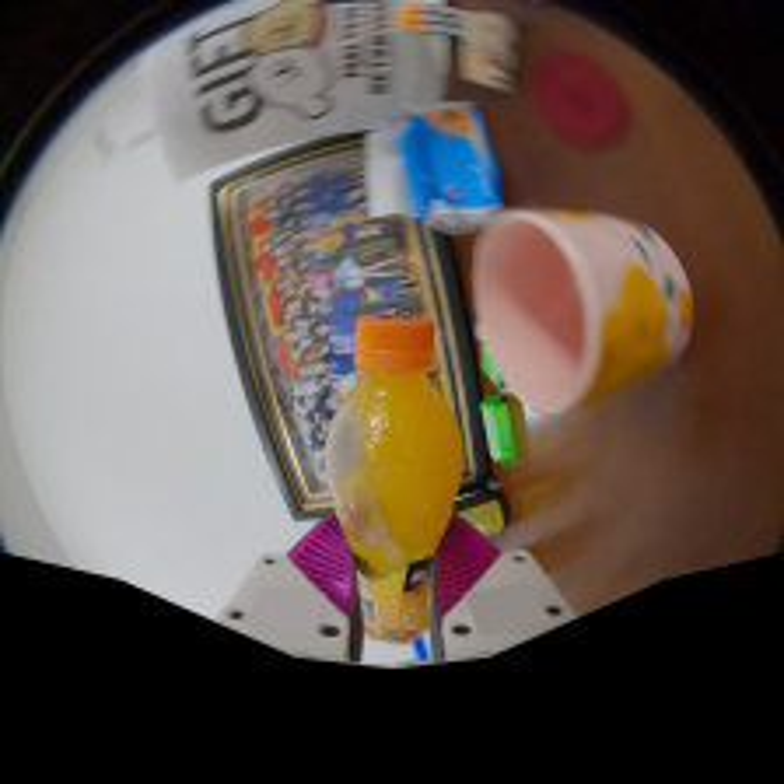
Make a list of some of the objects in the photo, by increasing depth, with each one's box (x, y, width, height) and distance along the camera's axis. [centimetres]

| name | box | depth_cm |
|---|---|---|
| pink cup | [472, 210, 221, 203] | 15.8 |
| blue snack packet | [399, 105, 105, 129] | 22.5 |
| green plastic object | [480, 346, 24, 46] | 35.0 |
| green plastic object | [480, 396, 38, 70] | 36.9 |
| framed group photo | [210, 133, 280, 385] | 41.1 |

